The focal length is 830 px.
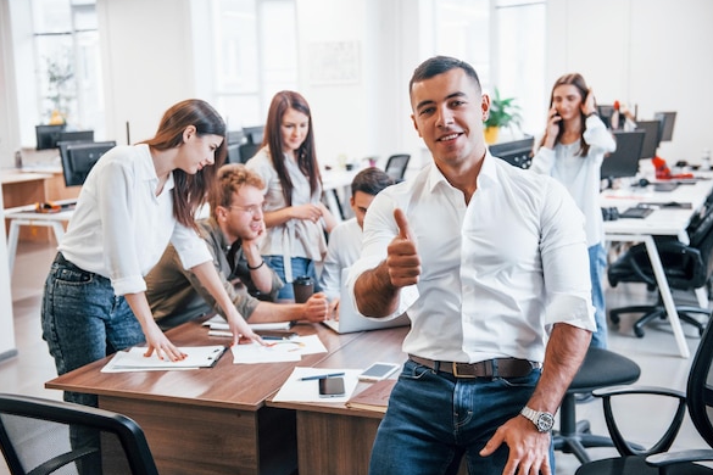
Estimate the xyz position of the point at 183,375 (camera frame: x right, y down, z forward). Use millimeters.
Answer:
(-544, 435, 2600)

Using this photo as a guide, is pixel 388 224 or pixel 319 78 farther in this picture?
pixel 319 78

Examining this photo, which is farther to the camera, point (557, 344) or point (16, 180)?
point (16, 180)

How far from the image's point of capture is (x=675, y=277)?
5.06 metres

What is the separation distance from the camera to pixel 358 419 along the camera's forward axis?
7.66ft

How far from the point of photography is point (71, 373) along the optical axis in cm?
263

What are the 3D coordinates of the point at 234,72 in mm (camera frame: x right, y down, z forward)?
(-1592, -2157, 10795)

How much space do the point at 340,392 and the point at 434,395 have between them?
25.2 inches

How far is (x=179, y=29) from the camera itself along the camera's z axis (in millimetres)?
9946

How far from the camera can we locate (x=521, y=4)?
9.62 metres

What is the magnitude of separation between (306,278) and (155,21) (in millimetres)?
7542

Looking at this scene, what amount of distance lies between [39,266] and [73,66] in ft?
14.3

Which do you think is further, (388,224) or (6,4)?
(6,4)

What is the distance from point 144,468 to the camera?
4.62ft

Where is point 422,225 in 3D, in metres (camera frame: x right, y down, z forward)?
(0.15, -0.03, 1.83)

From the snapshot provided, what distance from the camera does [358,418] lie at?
7.65 feet

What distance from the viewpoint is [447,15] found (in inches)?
397

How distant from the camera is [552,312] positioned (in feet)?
5.72

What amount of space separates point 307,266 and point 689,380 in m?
1.98

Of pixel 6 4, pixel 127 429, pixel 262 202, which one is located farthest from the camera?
pixel 6 4

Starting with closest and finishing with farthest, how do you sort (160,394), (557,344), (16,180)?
(557,344), (160,394), (16,180)

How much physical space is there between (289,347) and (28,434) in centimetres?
142

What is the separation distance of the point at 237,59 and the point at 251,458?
8.97 m
